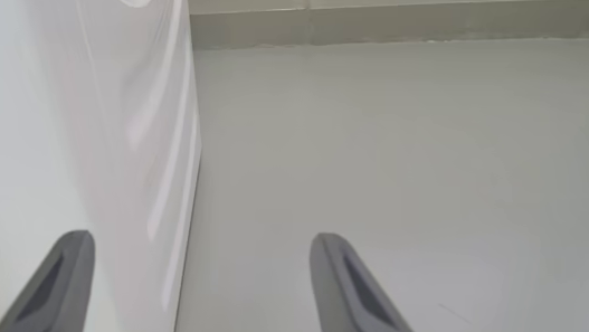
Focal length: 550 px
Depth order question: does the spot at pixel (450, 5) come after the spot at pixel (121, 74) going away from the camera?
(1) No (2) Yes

2

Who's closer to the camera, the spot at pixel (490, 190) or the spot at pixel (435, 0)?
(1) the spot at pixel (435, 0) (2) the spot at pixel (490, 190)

2

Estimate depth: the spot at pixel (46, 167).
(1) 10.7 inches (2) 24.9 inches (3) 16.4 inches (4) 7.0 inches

1

